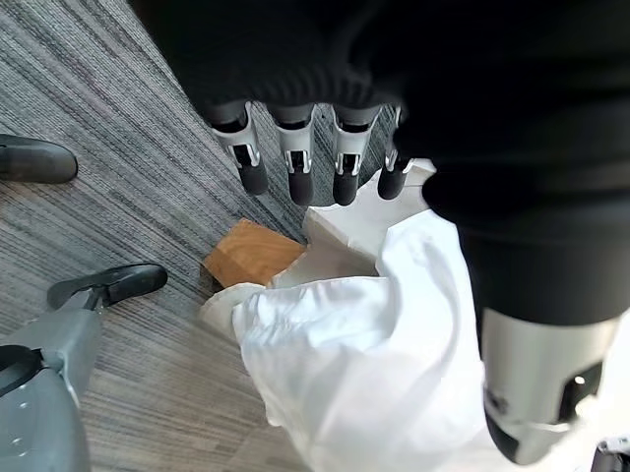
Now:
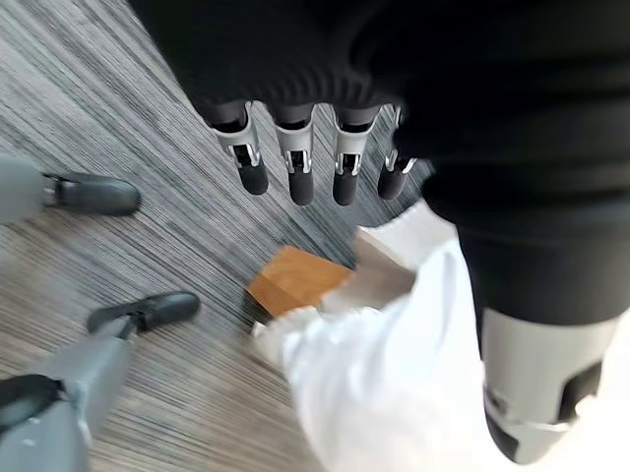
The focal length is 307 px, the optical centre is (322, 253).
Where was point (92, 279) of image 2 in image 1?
[27, 252]
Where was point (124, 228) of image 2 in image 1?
[61, 197]
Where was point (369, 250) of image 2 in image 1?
[318, 229]
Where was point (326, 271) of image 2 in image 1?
[281, 247]
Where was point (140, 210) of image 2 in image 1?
[77, 177]
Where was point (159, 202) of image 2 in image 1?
[99, 168]
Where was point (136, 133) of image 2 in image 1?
[68, 90]
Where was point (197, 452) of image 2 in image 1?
[156, 422]
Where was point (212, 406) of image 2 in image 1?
[169, 378]
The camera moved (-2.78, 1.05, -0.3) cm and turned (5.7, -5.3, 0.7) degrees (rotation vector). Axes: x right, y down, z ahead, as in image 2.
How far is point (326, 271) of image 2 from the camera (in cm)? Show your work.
Same point in image 1: (281, 247)
Lens distortion: small
With the camera's turn undone = (281, 247) rotated by (-5.7, 5.3, -0.7) degrees = (310, 278)
Disparity in x = 310 - 326 = -16 px
Pixels from centre = 310 - 322 = -12 px
Depth = (focal length * move right - pixels from centre * move ahead) / disparity = (307 * (-2.78) - (-12) * (-0.3)) / (-16) = (-853.46 - 3.6) / (-16) = -857.06 / (-16) = 53.6 cm
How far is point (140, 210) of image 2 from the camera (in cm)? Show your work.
Same point in image 1: (77, 177)
Lens distortion: small
With the camera's turn undone = (77, 177) rotated by (-5.7, 5.3, -0.7) degrees = (124, 215)
Disparity in x = 124 - 140 = -16 px
Pixels from centre = 124 - 322 = -198 px
Depth = (focal length * move right - pixels from centre * move ahead) / disparity = (307 * (-2.78) - (-198) * (-0.3)) / (-16) = (-853.46 - 59.4) / (-16) = -912.86 / (-16) = 57.1 cm
